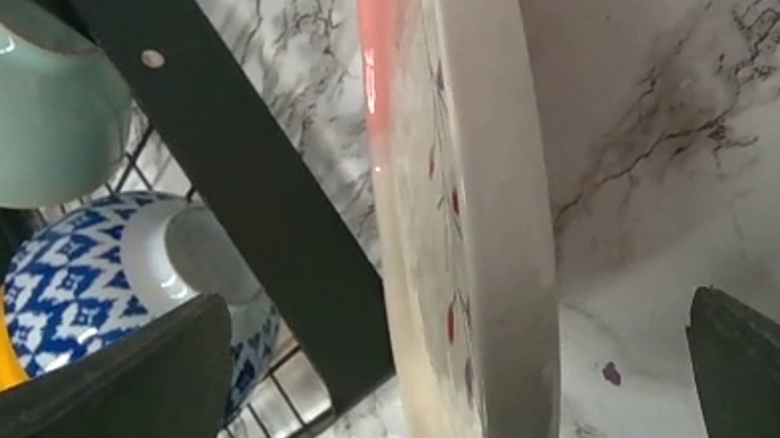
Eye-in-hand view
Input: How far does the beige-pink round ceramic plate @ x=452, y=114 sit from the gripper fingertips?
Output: The straight-line distance between the gripper tips and the beige-pink round ceramic plate @ x=452, y=114 is 52 millimetres.
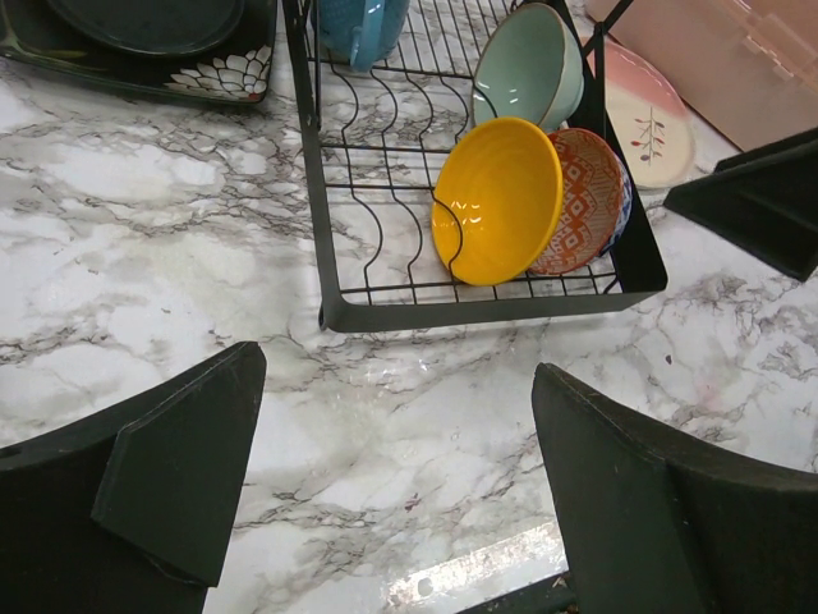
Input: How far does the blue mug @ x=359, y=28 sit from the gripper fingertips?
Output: The straight-line distance between the gripper tips and the blue mug @ x=359, y=28 is 346 millimetres.
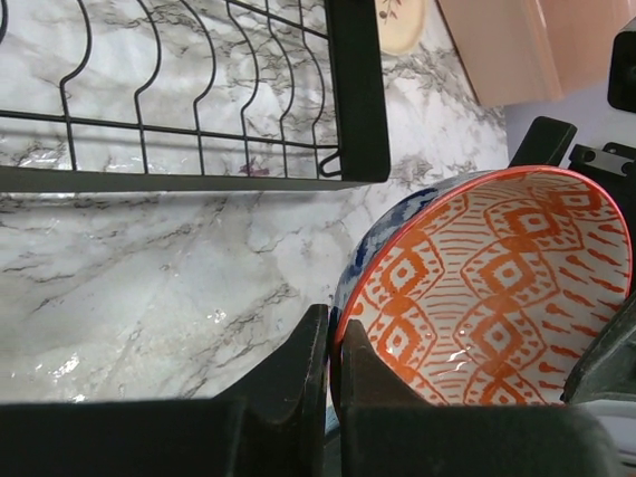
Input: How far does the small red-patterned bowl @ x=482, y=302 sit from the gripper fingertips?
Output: The straight-line distance between the gripper tips and the small red-patterned bowl @ x=482, y=302 is 70 millimetres.
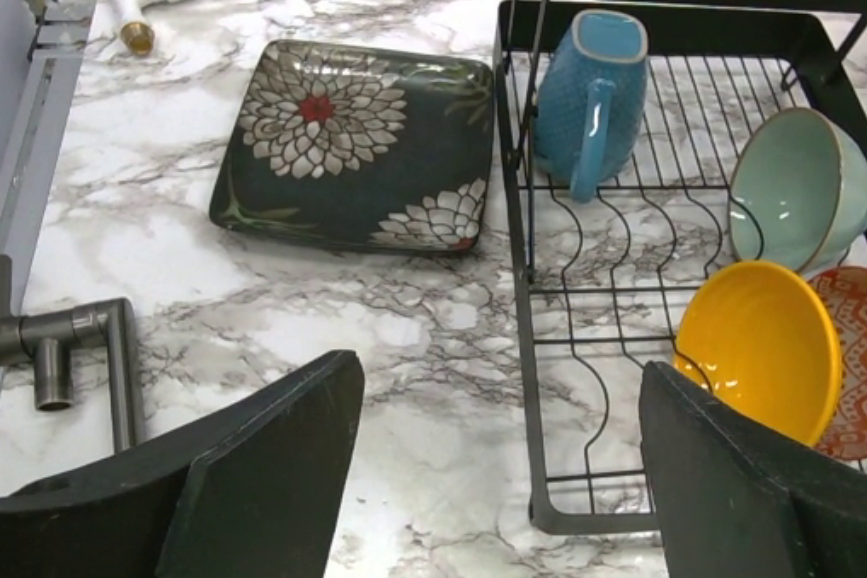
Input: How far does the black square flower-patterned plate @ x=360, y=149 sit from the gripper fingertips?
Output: The straight-line distance between the gripper tips and the black square flower-patterned plate @ x=360, y=149 is 410 millimetres.
